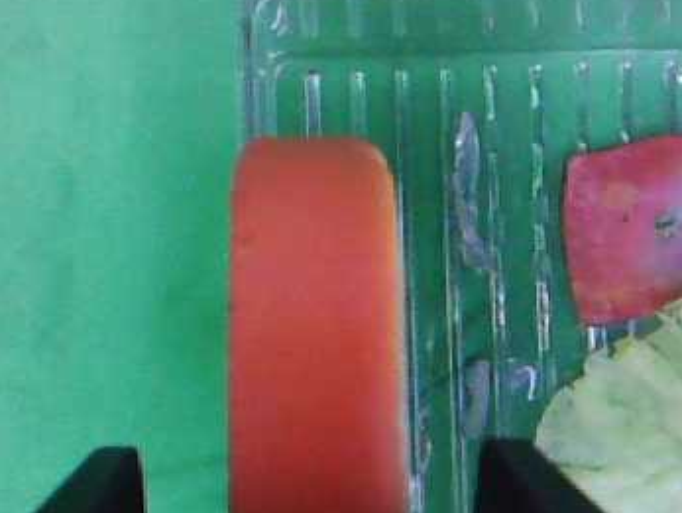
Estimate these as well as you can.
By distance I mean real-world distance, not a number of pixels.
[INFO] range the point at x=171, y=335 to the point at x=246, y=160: 0.127 metres
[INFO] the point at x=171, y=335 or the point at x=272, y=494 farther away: the point at x=171, y=335
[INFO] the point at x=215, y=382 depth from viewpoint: 0.233 metres
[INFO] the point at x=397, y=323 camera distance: 0.106 metres
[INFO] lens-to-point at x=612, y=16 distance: 0.220 metres
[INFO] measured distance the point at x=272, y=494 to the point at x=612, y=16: 0.157 metres
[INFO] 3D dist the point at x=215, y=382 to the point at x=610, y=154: 0.110 metres
